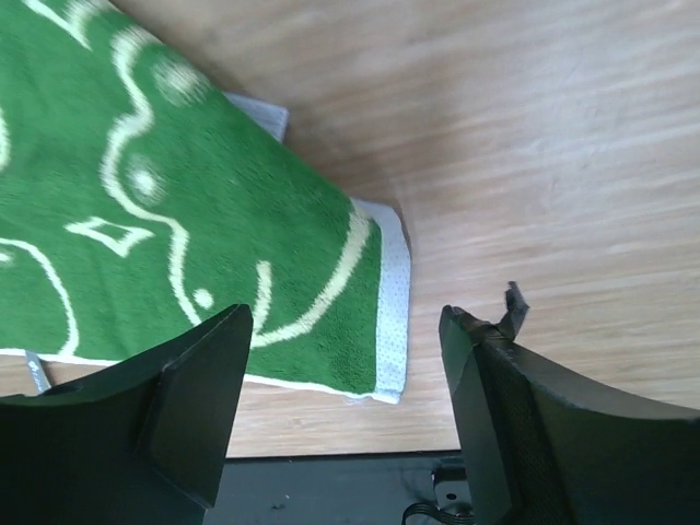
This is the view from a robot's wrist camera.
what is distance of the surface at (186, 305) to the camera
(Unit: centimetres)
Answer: 23.7
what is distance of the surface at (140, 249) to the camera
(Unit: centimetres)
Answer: 22.3
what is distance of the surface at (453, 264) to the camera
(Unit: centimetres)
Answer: 19.8
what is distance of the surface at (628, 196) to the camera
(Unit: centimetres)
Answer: 17.0
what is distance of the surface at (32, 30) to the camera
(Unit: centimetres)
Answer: 17.8
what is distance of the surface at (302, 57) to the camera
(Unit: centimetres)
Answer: 16.6
